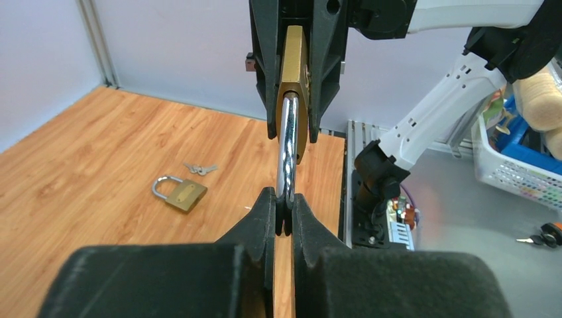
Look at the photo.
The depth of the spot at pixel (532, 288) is 19.9in.
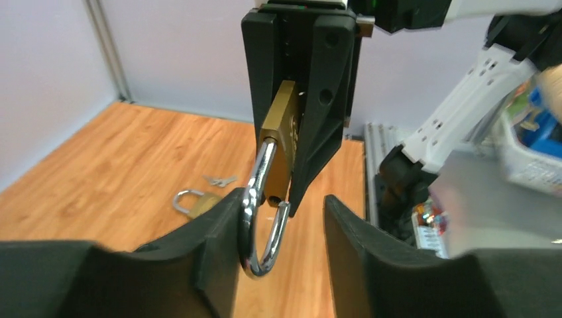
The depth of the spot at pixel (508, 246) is 21.1in.
